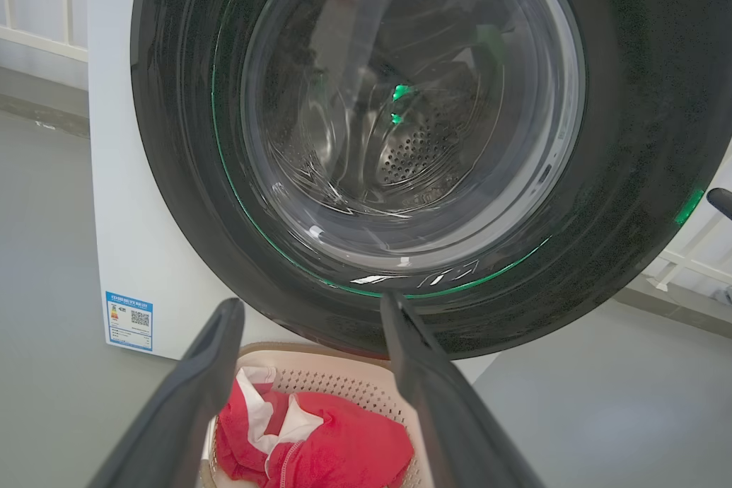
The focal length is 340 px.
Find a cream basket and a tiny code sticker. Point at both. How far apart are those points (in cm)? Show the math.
Cream basket: at (315, 369), depth ≈ 48.2 cm
Tiny code sticker: at (129, 312), depth ≈ 47.2 cm
Difference in the image plane ≈ 26.9 cm
Depth difference = 48.2 - 47.2 = 1.0 cm
Total distance = √(difference in the image plane² + depth difference²) = √(26.9² + 1.0²) = 26.9 cm
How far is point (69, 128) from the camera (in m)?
0.932
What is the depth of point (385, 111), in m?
0.346
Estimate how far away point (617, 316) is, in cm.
111.9
